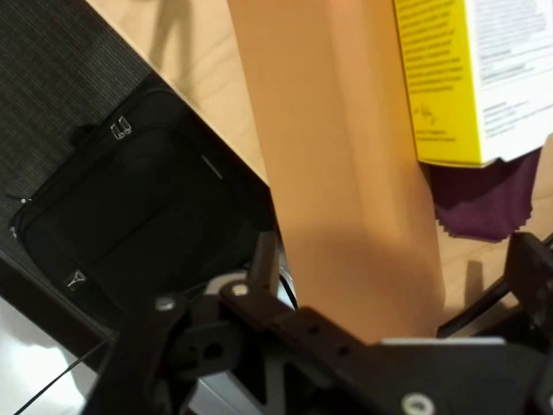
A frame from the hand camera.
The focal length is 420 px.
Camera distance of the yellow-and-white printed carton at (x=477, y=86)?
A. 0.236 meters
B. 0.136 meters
B
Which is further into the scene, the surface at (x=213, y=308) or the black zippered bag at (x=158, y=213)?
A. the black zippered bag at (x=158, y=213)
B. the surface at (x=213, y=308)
A
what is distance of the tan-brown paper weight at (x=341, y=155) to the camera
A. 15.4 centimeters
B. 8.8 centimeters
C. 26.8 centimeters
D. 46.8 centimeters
A
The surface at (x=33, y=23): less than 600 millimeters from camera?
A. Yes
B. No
B
